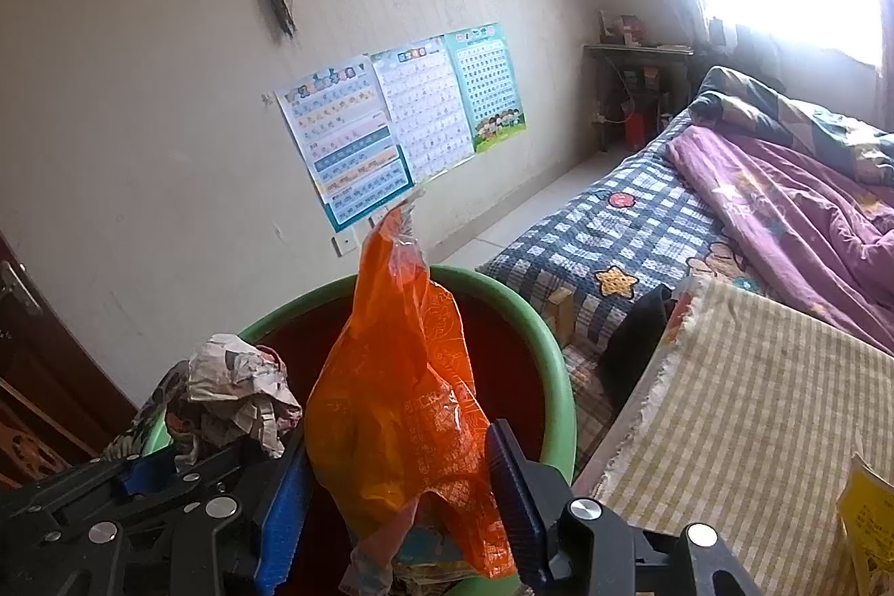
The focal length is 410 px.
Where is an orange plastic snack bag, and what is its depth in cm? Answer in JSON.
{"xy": [401, 400], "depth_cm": 10.4}
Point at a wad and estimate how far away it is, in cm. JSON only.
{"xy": [239, 393], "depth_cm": 16.6}
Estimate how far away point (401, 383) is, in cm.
10.5
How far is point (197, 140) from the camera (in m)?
1.07
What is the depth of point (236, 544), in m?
0.07
